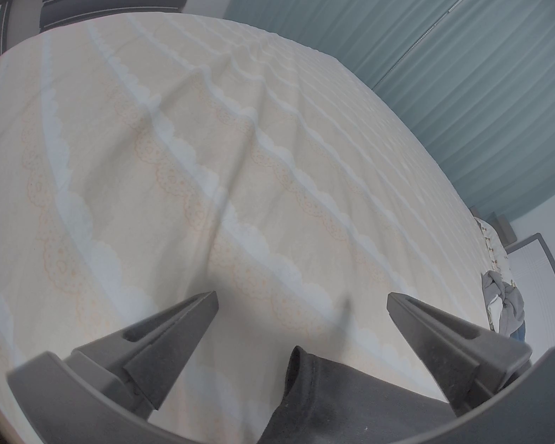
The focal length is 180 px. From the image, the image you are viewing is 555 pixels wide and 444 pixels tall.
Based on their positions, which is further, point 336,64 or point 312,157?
point 336,64

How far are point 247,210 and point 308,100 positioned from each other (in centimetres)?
23.7

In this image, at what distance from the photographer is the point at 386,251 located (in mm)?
172

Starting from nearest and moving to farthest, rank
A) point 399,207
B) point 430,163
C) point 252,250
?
point 252,250, point 399,207, point 430,163

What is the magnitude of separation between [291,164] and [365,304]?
0.445 feet

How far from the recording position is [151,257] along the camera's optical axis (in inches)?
3.31

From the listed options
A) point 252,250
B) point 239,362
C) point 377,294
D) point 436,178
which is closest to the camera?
point 239,362

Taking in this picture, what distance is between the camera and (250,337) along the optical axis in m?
0.088

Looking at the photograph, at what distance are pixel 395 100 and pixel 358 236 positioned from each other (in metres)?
1.401

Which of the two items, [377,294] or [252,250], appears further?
[377,294]

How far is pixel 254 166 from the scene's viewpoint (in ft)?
0.461

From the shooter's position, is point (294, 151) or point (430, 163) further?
point (430, 163)

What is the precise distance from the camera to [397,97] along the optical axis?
95.0 centimetres

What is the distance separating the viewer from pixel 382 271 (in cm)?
15.7

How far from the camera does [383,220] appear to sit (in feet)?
0.644

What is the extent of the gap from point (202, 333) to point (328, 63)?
916mm

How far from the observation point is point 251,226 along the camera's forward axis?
117 millimetres

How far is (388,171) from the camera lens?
0.278m

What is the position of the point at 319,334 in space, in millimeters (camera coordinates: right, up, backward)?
(25, -72, -104)

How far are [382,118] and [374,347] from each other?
2.104 ft

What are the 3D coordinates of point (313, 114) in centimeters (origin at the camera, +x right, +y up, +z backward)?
(4.9, 15.4, -23.4)

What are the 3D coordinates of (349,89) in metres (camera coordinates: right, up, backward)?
(0.221, 0.423, -0.467)

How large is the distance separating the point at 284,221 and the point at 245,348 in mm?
83
